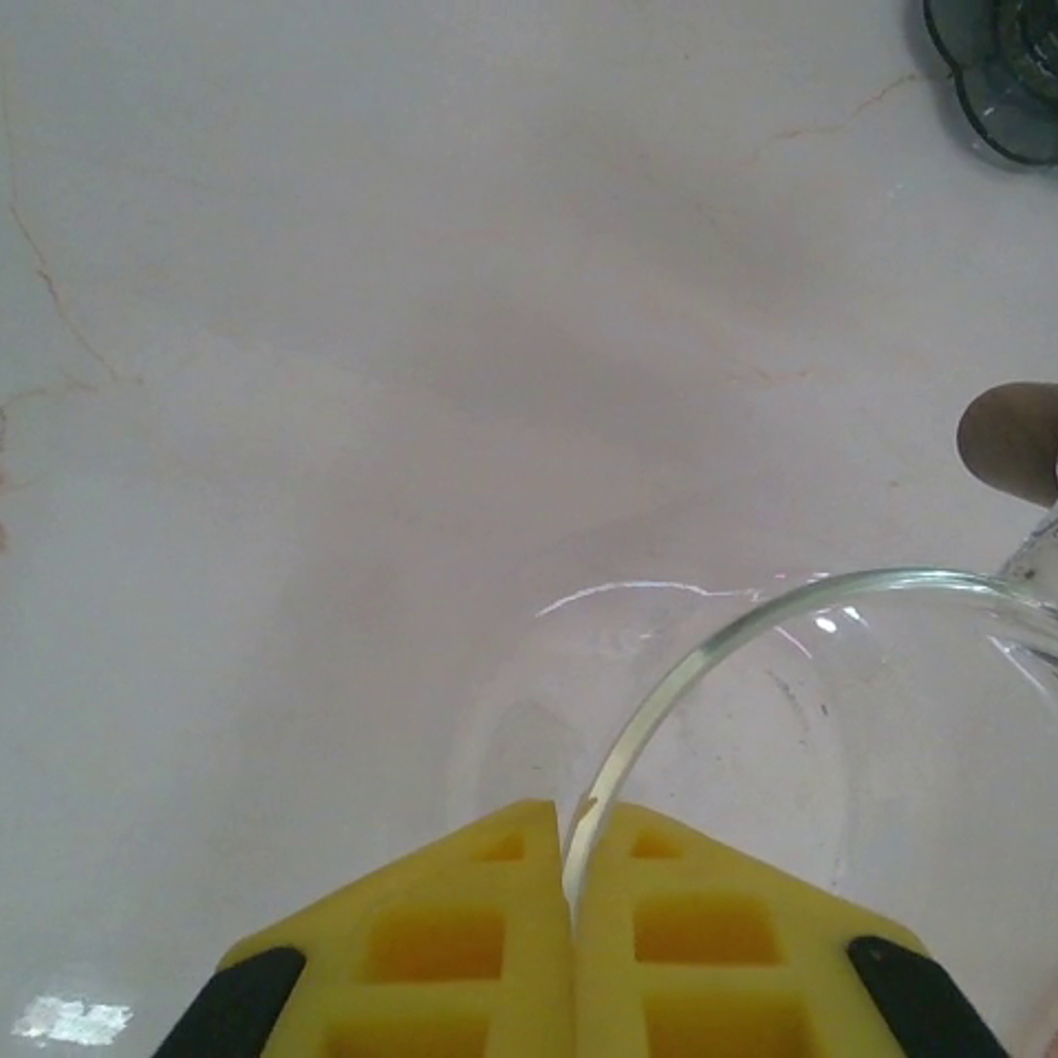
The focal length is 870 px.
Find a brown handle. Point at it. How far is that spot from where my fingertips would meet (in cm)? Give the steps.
Where the fingertips would meet: pixel (577, 850), depth ≈ 9.4 cm
Brown handle: pixel (1015, 428), depth ≈ 13.1 cm
Forward = object depth - fingertip depth = 13.1 - 9.4 = 3.7 cm
Right of the fingertips ≈ 6.7 cm
Down from the fingertips ≈ -5.0 cm
Straight-line distance = √(forward² + right² + down²) = √(3.7² + 6.7² + (-5.0)²) = 9.1 cm
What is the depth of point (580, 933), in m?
0.065
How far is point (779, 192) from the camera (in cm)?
25.3
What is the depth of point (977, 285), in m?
0.266
